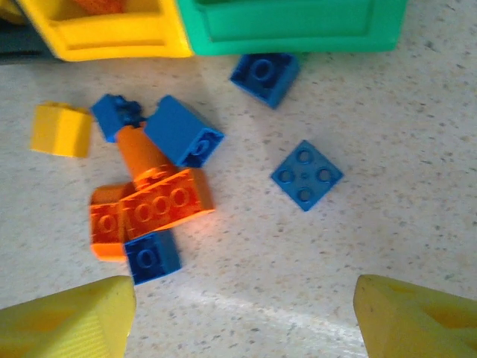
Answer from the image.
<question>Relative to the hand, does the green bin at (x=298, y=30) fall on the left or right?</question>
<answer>My answer: right.</answer>
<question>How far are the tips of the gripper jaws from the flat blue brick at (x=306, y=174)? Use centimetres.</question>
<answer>9.5 centimetres from the fingertips.</answer>
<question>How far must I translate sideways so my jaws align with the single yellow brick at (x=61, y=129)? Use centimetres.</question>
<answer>Roughly 14.6 centimetres to the left for the single yellow brick at (x=61, y=129).</answer>
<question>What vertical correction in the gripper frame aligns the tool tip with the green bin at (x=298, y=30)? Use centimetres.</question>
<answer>In the gripper's frame, the vertical correction needed to align with the green bin at (x=298, y=30) is 7.6 centimetres up.</answer>
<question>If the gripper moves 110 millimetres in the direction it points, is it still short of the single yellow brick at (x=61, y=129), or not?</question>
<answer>Yep.</answer>
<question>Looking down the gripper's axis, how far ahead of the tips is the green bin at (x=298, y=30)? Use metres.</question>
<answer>Roughly 0.111 metres.</answer>
